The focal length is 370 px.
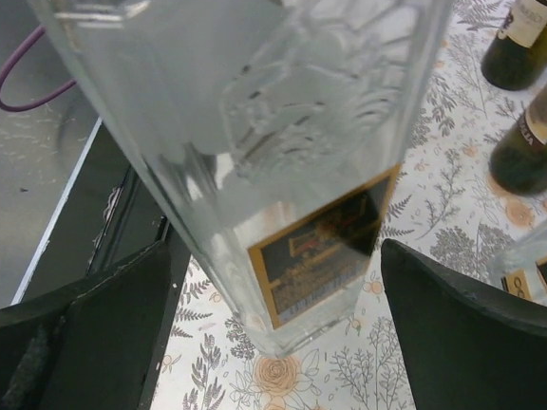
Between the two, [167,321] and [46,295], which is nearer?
[46,295]

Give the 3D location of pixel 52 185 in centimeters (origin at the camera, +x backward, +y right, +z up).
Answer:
(-44.5, -26.4, 2.3)

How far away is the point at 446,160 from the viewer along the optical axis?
1.437ft

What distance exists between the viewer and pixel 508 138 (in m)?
0.387

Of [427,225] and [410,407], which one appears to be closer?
[410,407]

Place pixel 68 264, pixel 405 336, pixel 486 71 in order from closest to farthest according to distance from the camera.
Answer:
pixel 405 336
pixel 68 264
pixel 486 71

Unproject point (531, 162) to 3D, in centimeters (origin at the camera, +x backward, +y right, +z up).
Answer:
(-36.7, 25.9, 4.2)

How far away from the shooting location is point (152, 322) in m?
0.129

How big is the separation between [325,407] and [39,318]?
1.031 feet

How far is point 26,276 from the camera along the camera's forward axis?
396 mm

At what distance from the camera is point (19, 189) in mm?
444

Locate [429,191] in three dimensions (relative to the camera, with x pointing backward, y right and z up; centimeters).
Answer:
(-42.1, 17.8, 1.6)

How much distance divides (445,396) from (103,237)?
1.289 feet

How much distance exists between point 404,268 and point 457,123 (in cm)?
40.6

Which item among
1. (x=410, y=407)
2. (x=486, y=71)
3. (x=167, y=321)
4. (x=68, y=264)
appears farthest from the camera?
(x=486, y=71)

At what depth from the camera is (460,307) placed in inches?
3.35

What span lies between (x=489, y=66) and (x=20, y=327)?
1.845 ft

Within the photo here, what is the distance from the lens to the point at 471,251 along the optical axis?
1.272 ft

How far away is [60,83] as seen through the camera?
0.522 metres

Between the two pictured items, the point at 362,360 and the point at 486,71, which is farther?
the point at 486,71

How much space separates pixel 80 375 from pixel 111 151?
421 mm

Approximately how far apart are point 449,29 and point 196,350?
1.797 feet

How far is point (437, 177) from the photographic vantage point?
429 mm
